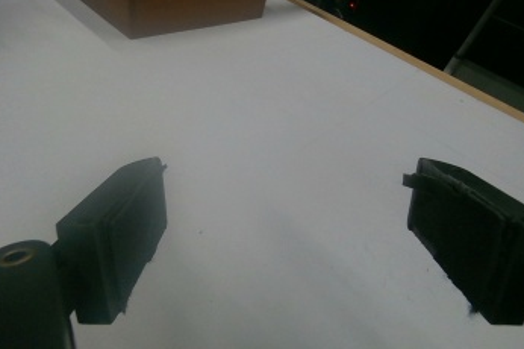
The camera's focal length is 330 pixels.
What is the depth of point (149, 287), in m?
0.15
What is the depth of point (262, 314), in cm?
15.6
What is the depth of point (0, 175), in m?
0.18
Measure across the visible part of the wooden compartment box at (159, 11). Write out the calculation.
True span: about 19.5 cm
Edges: (96, 11), (262, 11)
Span in pixels = 262 - 96 = 166 px
